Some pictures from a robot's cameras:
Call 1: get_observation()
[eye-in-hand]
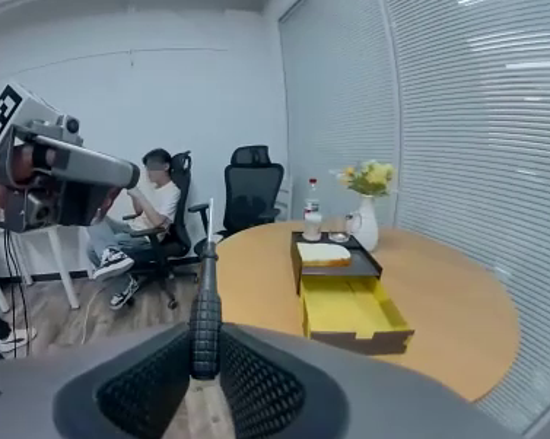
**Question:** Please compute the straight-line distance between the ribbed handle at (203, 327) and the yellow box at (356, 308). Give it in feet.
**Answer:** 1.6 feet.

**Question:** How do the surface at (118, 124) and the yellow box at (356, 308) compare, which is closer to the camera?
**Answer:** The yellow box at (356, 308).

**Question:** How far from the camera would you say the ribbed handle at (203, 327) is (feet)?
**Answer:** 0.3 feet.

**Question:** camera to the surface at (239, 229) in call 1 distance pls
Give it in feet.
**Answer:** 5.9 feet.

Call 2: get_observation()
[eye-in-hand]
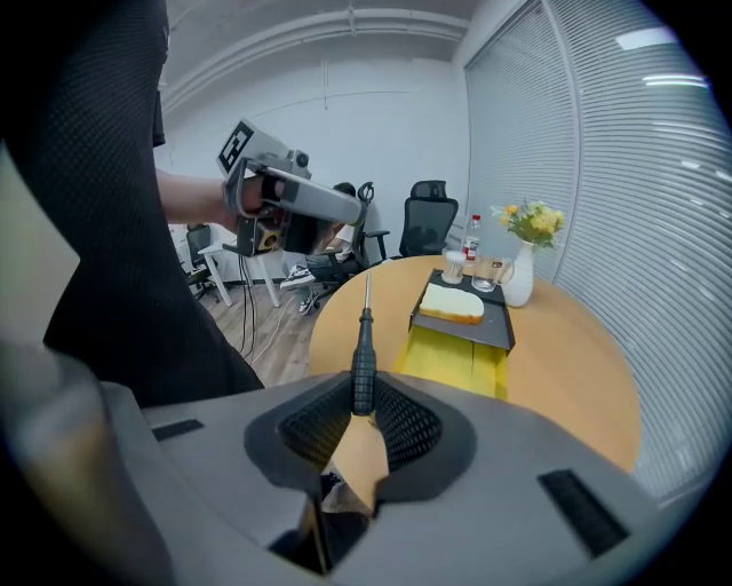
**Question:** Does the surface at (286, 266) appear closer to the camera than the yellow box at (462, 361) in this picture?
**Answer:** No.

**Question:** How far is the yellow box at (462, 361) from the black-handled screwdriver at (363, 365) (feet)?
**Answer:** 1.0 feet.

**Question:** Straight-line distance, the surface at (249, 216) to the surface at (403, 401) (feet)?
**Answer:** 0.7 feet.

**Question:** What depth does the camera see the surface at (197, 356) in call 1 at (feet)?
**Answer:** 0.3 feet.

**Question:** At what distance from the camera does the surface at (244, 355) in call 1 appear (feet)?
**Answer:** 0.3 feet.

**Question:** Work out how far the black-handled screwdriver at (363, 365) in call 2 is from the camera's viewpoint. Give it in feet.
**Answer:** 0.4 feet.

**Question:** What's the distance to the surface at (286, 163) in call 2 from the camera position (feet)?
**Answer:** 0.5 feet.

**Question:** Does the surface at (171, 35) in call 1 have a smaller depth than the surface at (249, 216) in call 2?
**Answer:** No.

